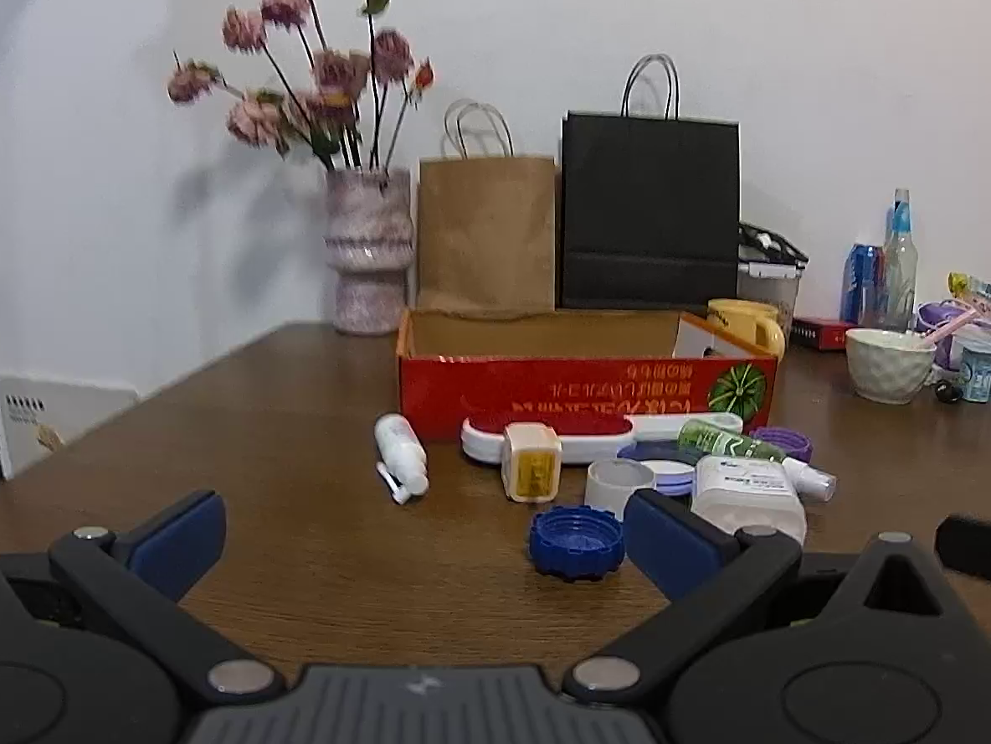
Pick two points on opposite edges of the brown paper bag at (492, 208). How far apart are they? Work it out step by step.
True span ≈ 20.4 cm
Edge pixels: (418, 208), (554, 209)
Span in pixels = √((554 − 418)² + (209 − 208)²) = 136 px
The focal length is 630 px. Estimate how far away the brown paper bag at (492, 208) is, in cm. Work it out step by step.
Depth = focal length × true span ÷ span in pixels = 630 × 20.4 ÷ 136 = 94.5 cm
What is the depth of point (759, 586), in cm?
7.5
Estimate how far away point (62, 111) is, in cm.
103.0
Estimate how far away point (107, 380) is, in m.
1.133
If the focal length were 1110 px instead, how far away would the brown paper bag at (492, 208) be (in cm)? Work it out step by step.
Depth = focal length × true span ÷ span in pixels = 1110 × 20.4 ÷ 136 = 166.5 cm
